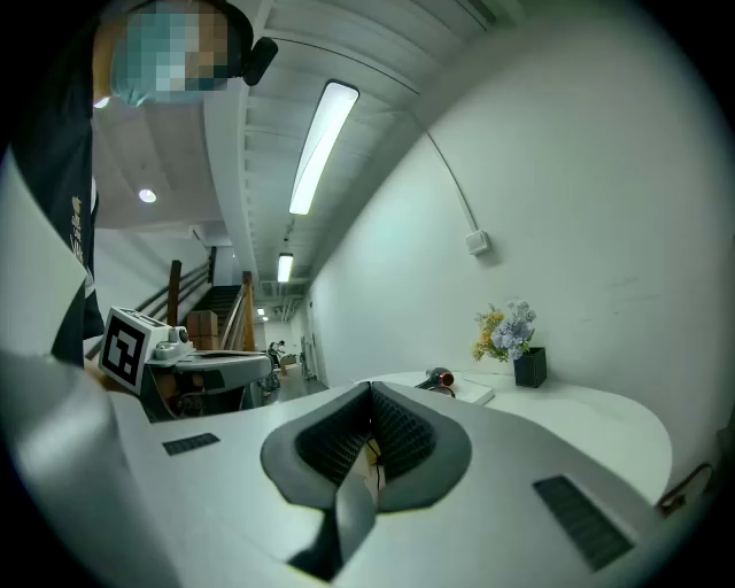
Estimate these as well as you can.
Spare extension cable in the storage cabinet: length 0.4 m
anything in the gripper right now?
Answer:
No, nothing visible.
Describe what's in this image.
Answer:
A fisheye view over a gripper with dark textured pads shows a masked person on the left, a white table with a hair dryer and a pot of flowers on the right, and a staircase in the background.
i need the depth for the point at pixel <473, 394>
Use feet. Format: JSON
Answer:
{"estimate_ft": 1.6}
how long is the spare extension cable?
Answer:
0.4 m
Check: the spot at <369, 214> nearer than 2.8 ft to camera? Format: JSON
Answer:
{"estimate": false}
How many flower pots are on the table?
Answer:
There is one flower pot on the table.
